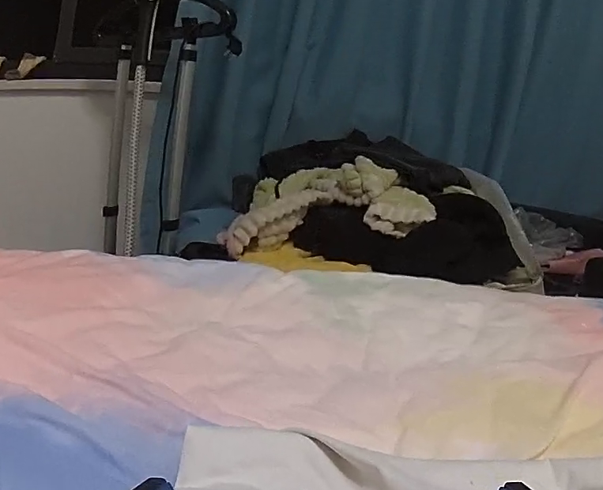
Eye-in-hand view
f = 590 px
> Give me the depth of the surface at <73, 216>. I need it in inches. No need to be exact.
~66 in.
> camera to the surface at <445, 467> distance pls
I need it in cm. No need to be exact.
~38 cm.
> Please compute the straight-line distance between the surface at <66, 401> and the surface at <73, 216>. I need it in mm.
~1379 mm.
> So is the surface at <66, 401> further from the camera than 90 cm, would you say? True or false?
False.
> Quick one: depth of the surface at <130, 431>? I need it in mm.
~387 mm.
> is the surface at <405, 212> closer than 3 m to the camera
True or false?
True.
